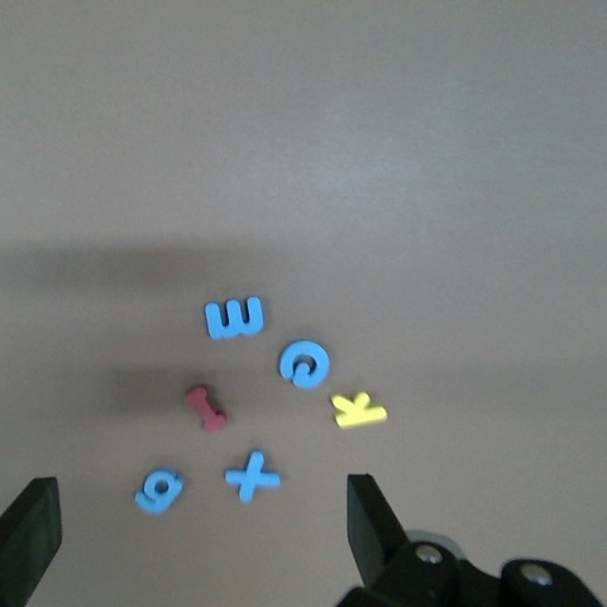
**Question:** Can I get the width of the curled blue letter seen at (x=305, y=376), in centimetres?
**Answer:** 3.3cm.

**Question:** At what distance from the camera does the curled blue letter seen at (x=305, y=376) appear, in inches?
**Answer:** 12.7in.

